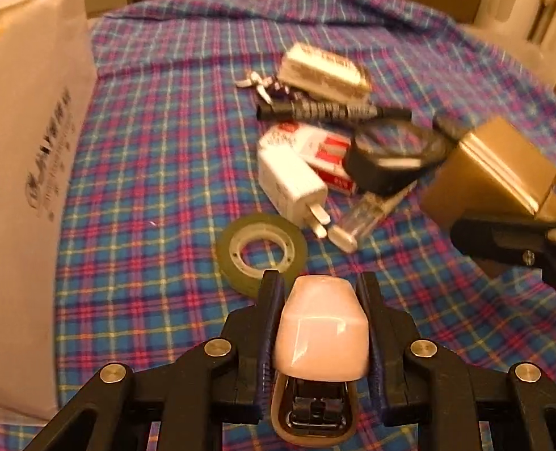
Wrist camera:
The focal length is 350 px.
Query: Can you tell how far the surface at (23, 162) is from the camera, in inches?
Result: 6 inches
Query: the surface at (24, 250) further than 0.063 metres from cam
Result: yes
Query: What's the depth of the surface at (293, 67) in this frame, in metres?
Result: 0.25 metres
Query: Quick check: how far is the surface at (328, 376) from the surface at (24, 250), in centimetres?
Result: 15 centimetres
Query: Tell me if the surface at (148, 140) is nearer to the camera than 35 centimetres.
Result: yes
